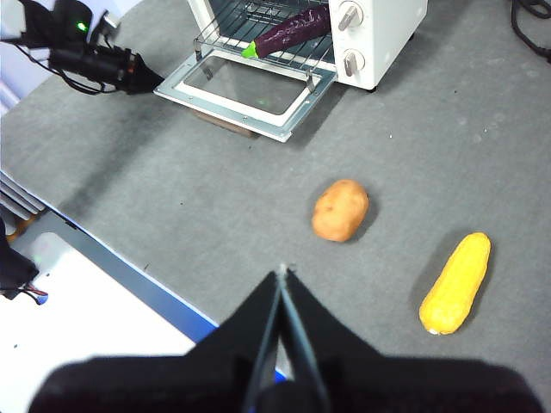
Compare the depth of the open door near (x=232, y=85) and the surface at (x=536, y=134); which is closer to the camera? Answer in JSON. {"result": "surface at (x=536, y=134)"}
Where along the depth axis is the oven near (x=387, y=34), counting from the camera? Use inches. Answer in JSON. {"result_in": 22.8}
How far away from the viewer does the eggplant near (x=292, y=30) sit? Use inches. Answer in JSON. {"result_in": 23.9}
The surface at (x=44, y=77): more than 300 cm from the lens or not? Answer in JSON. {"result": false}
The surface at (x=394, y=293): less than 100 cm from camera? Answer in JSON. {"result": true}
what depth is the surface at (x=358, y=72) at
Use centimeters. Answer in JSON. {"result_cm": 60.2}
